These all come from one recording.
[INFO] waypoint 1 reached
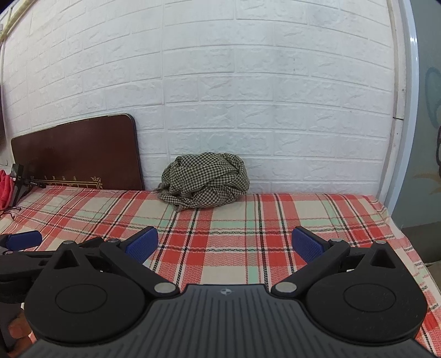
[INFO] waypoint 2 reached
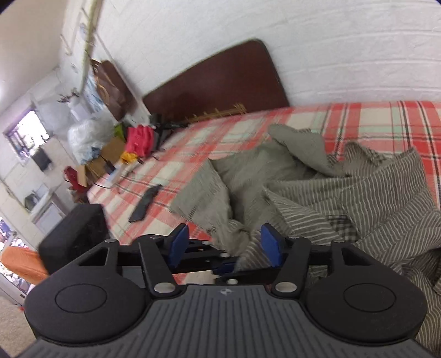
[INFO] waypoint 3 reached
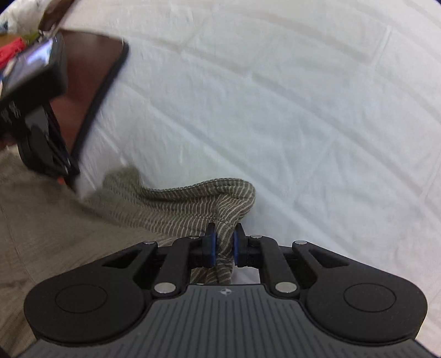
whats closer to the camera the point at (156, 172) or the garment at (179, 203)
The garment at (179, 203)
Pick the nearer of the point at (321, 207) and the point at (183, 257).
The point at (183, 257)
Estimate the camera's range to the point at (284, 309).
4.7 cm
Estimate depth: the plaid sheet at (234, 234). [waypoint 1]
41.8 cm
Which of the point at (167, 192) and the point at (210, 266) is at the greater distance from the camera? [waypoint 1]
The point at (167, 192)
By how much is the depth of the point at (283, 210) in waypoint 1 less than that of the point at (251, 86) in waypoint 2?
15.5 cm
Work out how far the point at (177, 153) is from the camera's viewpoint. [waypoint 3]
22.3 cm
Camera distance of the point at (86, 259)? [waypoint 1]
6.5 cm
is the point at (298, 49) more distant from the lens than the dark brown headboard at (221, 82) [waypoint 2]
No
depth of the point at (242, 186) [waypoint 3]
15.6 cm
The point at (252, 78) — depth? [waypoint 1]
47.7 cm
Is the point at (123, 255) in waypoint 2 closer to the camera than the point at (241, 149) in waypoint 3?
Yes
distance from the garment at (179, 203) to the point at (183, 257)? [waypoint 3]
11.4 cm
